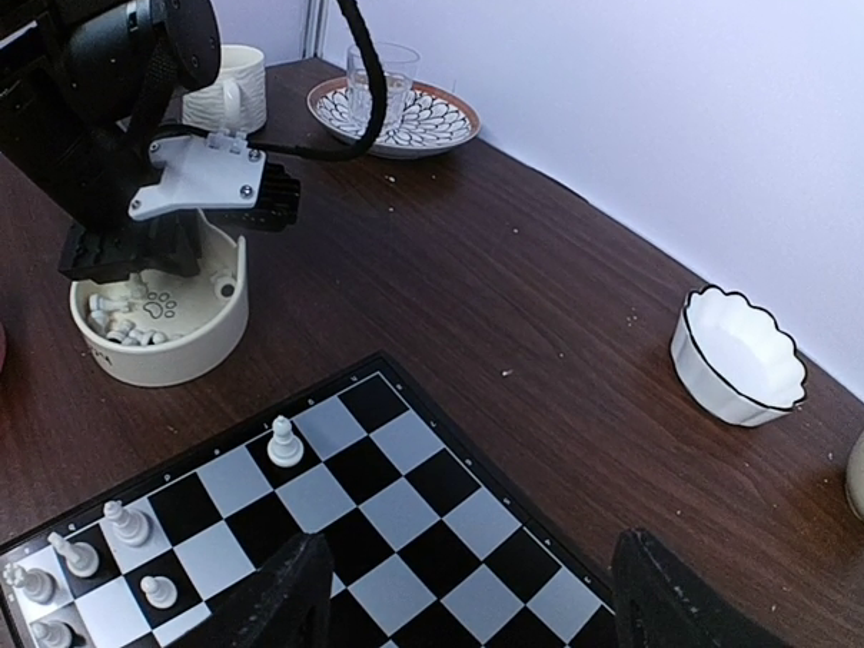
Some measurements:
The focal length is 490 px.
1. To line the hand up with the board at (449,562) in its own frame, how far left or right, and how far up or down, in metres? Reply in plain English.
In the gripper's frame, pointing the fingers straight at the board at (449,562) calls for a shift of 0.010 m left and 0.124 m down.
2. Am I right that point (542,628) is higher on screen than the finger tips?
No.
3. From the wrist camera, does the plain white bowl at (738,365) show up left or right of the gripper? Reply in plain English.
Relative to the gripper, the plain white bowl at (738,365) is on the right.
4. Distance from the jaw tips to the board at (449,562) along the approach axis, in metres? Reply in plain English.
The board at (449,562) lies ahead of the gripper tips, along the gripper axis, by 0.088 m.
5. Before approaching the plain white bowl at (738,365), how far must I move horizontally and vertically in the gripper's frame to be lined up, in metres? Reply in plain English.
In the tool frame, pointing the fingers straight at the plain white bowl at (738,365) calls for a shift of 0.254 m right and 0.130 m down.
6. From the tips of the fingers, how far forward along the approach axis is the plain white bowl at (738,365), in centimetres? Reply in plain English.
Along the gripper's pointing direction, the plain white bowl at (738,365) lies ahead of the fingertips by 28.4 cm.
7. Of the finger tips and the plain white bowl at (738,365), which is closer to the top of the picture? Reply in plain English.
The plain white bowl at (738,365) is closer to the top edge than the finger tips.
